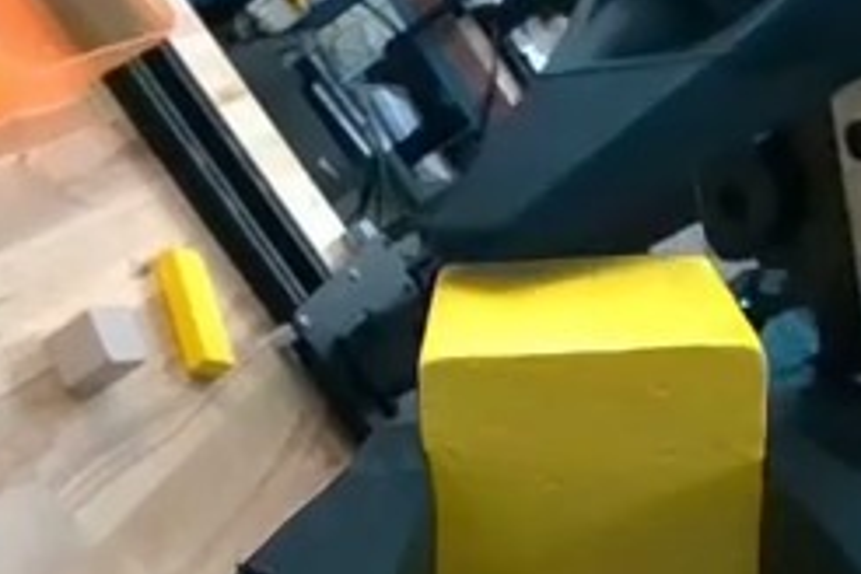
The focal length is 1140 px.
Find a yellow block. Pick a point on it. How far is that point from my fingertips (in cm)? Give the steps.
Where the fingertips would meet: at (591, 492), depth ~ 11.0 cm
Yellow block: at (589, 456), depth ~ 9.7 cm
Ahead = object depth - fingertip depth = 9.7 - 11.0 = -1.3 cm
Right of the fingertips ~ -0.1 cm
Down from the fingertips ~ -0.5 cm
Distance = sqrt(ahead**2 + right**2 + down**2) = sqrt((-1.3)**2 + (-0.1)**2 + (-0.5)**2) = 1.4 cm
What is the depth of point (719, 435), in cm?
9.6
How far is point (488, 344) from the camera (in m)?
0.10
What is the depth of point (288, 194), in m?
0.84
